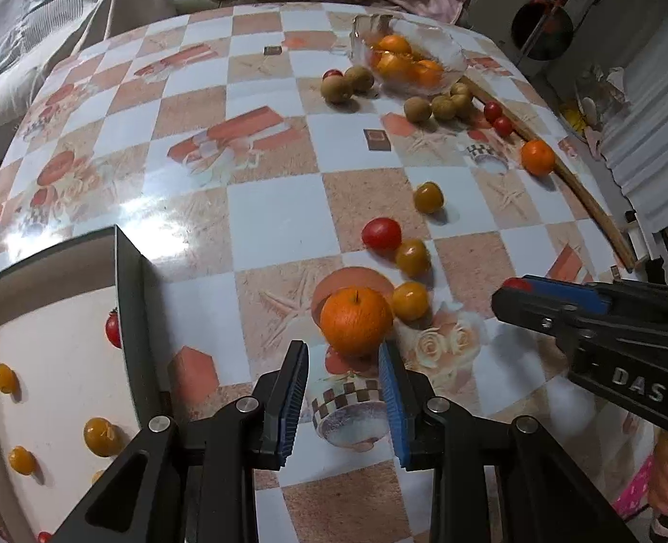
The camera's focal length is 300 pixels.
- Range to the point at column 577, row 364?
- 2.7 in
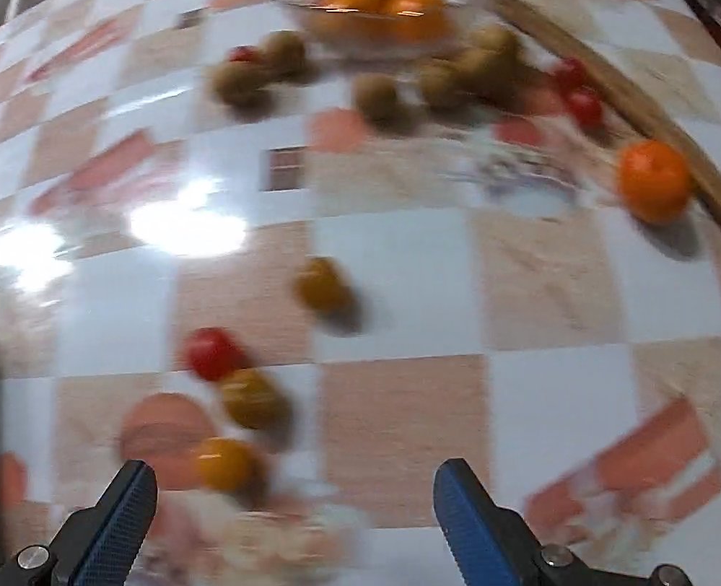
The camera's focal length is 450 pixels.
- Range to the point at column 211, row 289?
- 7.3 in
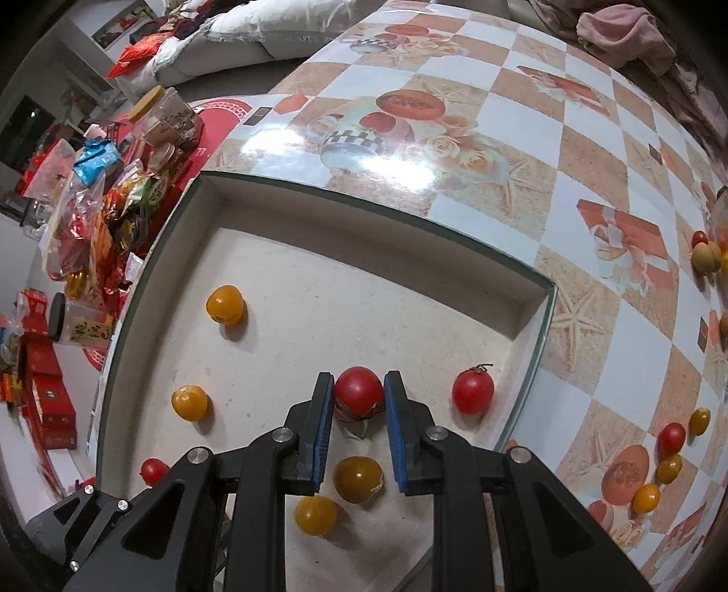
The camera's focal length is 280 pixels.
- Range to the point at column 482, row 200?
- 5.6 in
